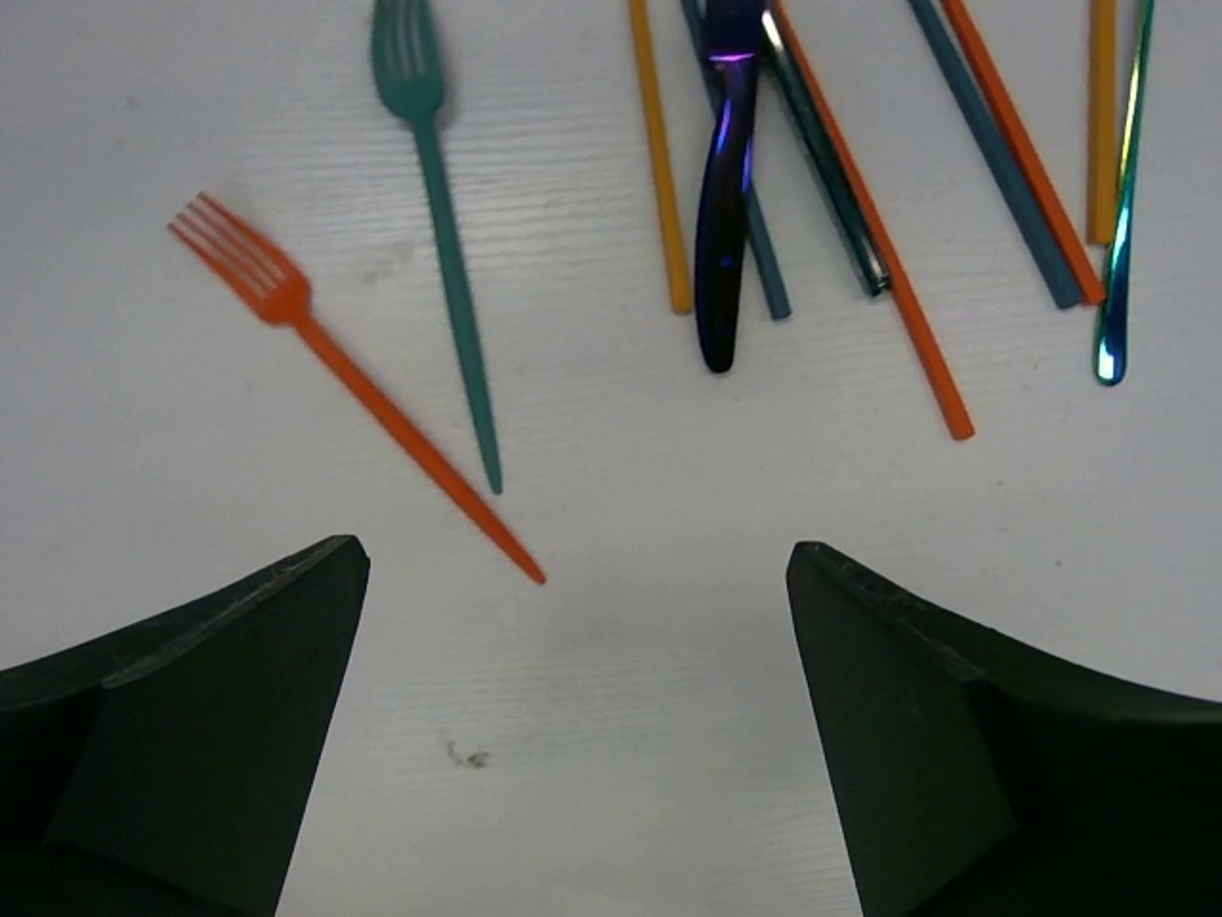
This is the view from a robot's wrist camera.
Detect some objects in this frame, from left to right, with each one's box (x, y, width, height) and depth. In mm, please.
orange fork: [168, 193, 378, 392], 259 mm
teal fork: [370, 0, 132, 493], 246 mm
yellow stick: [628, 0, 65, 313], 254 mm
teal stick: [682, 0, 110, 321], 259 mm
dark purple metallic knife: [695, 0, 69, 374], 242 mm
teal stick: [909, 0, 174, 309], 260 mm
yellow stick: [1086, 0, 33, 245], 254 mm
shiny green metallic utensil: [1094, 0, 61, 386], 264 mm

